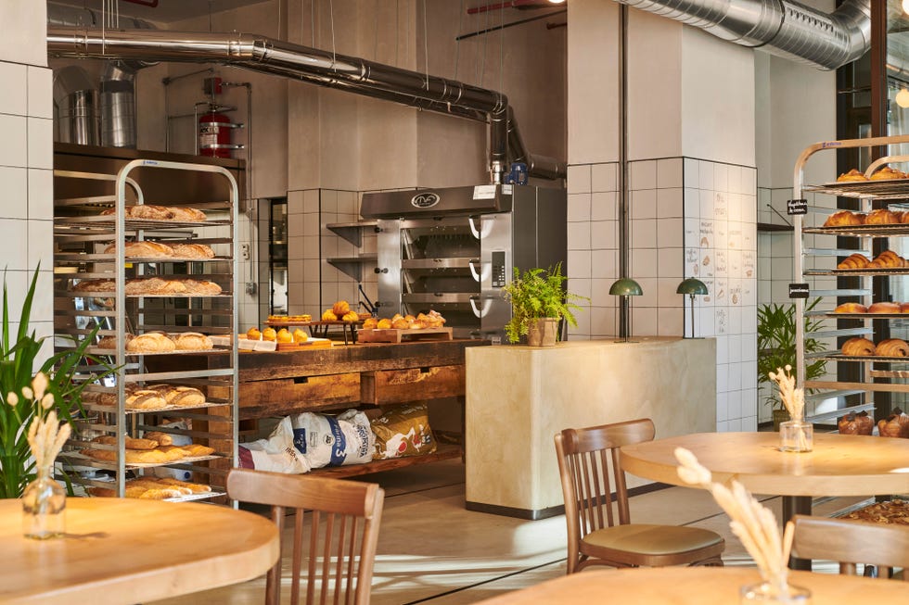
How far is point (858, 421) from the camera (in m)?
5.30
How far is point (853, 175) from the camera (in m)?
5.43
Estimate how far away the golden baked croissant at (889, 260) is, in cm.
541.0
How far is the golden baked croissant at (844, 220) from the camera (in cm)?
547.3
